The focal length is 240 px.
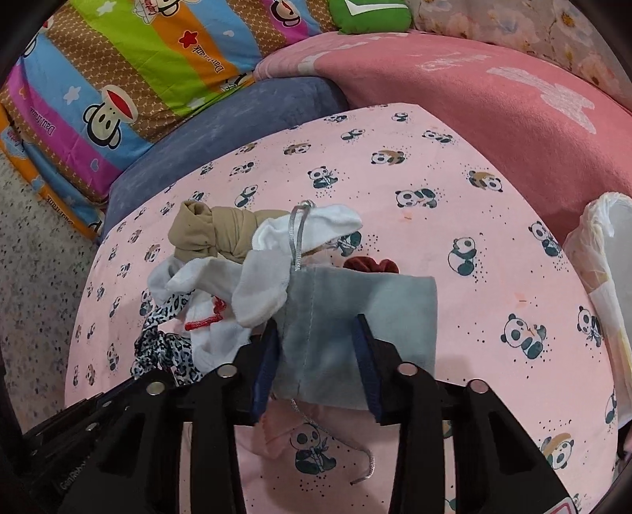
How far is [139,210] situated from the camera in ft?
1.187

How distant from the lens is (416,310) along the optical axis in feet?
0.374

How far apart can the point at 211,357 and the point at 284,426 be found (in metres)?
0.061

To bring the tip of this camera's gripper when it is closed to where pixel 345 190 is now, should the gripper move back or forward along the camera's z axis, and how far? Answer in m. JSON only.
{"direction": "forward", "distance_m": 0.082}

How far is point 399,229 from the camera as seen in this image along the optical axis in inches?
6.86

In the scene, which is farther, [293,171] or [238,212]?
[293,171]

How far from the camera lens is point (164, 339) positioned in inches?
4.90

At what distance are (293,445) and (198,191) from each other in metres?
0.312

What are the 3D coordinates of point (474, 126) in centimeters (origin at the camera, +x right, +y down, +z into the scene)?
(24.2, -21.5, 27.5)

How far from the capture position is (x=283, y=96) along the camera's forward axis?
49.4cm

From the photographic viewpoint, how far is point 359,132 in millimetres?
264

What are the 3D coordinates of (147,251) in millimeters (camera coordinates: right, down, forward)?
(-224, -20, 267)

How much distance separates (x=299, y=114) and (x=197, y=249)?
0.518 m

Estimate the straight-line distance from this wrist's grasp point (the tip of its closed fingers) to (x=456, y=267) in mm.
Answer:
99

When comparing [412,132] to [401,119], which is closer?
[412,132]

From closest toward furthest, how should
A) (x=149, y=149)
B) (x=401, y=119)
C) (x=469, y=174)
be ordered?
(x=469, y=174) → (x=401, y=119) → (x=149, y=149)

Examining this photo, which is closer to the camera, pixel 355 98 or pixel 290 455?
pixel 290 455

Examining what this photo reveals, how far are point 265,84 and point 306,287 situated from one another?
0.787 meters

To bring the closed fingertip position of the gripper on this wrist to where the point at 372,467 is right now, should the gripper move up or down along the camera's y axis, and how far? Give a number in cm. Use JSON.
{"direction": "down", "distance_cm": 7.3}

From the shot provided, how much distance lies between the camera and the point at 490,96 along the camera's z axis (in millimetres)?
214

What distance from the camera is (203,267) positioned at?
0.103 meters

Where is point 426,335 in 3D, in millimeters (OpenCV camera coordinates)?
(55, 34, 111)

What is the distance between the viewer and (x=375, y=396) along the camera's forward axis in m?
0.070

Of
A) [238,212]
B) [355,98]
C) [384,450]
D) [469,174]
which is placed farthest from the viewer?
[355,98]

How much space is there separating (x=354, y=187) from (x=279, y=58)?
76.1 centimetres

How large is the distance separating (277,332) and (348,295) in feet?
0.119

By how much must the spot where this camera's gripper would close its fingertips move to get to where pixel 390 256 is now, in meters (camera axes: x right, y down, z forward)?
(0.049, -0.043, 0.035)
